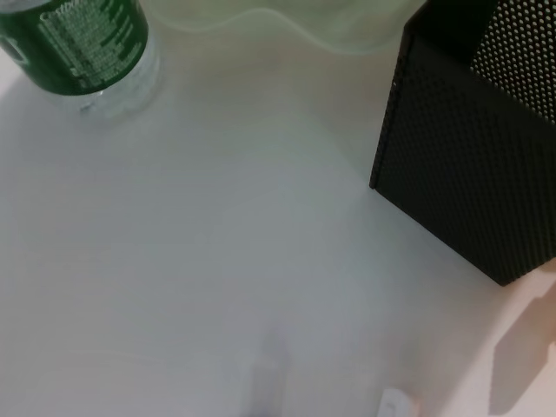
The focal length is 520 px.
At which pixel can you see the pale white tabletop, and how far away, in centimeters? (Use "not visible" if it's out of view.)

x=217, y=261, 22.8 centimeters

